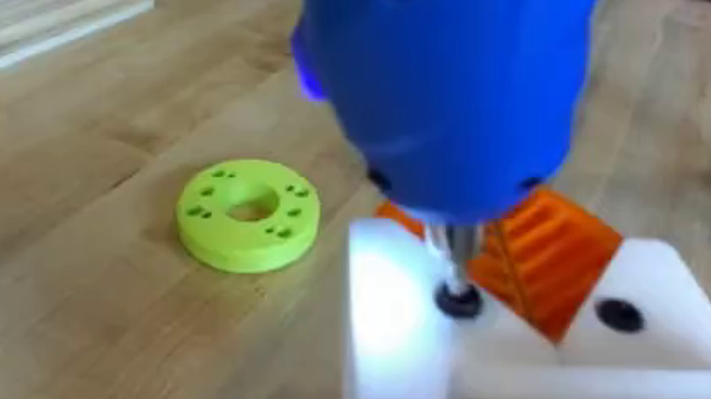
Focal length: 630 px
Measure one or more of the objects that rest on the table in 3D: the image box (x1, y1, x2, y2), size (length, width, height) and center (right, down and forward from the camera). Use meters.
1. lime green disc: [176, 160, 320, 273], [0.088, 0.080, 0.023], [-0.067, 0.012, 0.398] m

